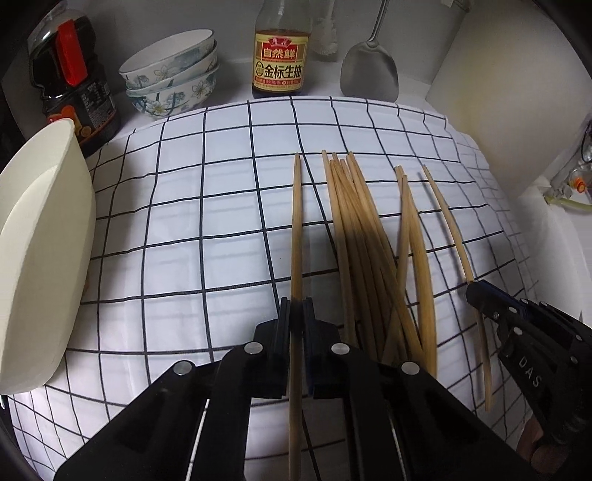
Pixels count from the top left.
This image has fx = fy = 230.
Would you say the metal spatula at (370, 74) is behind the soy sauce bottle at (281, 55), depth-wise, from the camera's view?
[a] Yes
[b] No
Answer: [a]
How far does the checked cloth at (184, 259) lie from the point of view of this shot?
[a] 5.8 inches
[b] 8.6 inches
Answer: [a]
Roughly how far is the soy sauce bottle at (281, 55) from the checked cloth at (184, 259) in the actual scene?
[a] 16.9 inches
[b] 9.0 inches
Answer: [b]
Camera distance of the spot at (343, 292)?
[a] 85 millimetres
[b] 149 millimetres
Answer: [b]
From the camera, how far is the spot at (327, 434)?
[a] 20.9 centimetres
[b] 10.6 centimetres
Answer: [b]
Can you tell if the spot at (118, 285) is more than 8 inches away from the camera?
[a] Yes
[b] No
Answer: [b]
